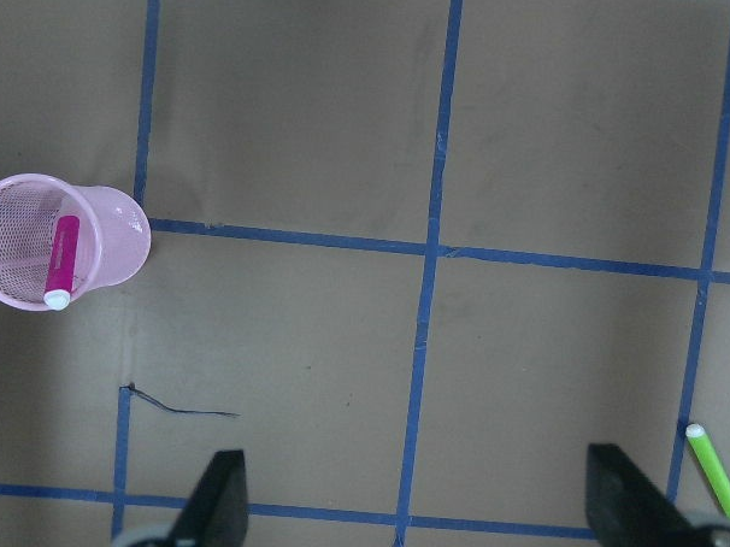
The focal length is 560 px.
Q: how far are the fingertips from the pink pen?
approximately 30 cm
